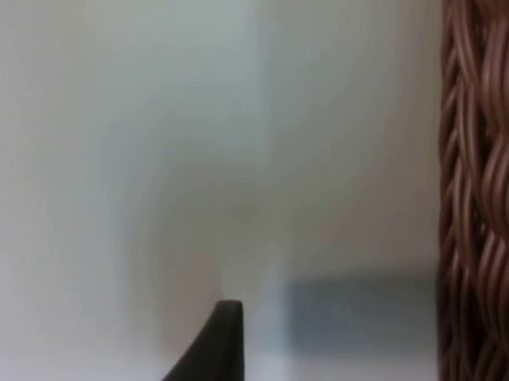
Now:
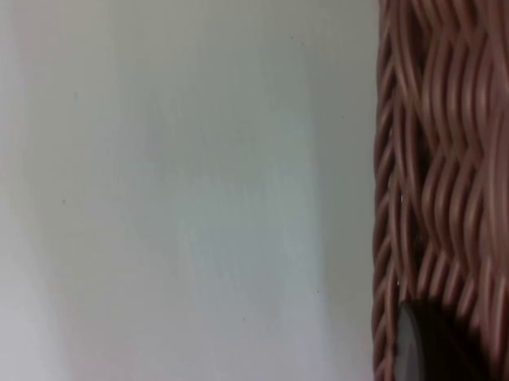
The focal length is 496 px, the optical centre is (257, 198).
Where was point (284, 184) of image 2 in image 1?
out of view
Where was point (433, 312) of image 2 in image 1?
on the gripper
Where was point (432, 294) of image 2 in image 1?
moved
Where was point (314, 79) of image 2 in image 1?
out of view
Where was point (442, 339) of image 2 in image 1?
on the gripper
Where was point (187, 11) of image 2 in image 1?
out of view
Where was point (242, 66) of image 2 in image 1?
out of view
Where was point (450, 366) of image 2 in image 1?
on the gripper
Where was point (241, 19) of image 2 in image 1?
out of view
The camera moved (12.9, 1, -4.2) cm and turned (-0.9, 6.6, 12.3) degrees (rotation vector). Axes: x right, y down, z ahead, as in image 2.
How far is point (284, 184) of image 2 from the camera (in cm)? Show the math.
In image 1: out of view, so can't triangulate
Estimated depth ≈ 22.7 cm
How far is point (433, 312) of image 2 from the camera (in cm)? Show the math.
In image 1: it moves with the camera, so can't triangulate
Estimated depth ≈ 13.0 cm
